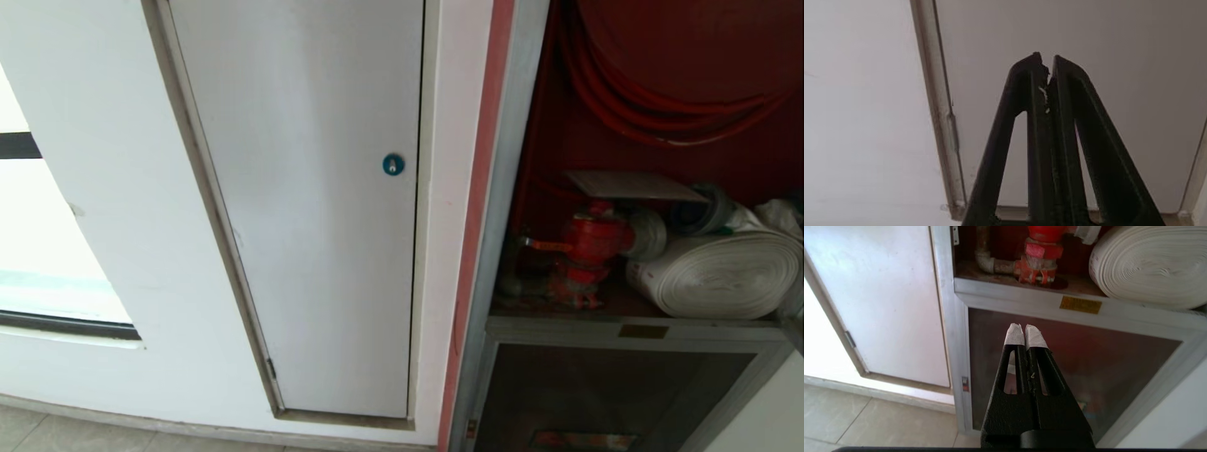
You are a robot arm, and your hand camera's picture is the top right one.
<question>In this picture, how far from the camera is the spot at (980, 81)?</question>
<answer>approximately 947 mm</answer>
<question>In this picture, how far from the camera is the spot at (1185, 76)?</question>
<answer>approximately 894 mm</answer>
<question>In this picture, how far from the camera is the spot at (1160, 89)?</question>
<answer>approximately 921 mm</answer>
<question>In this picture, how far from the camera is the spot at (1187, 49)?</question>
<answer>approximately 856 mm</answer>
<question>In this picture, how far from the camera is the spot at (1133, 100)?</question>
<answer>approximately 944 mm</answer>
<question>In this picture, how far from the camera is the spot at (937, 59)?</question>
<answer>approximately 919 mm</answer>
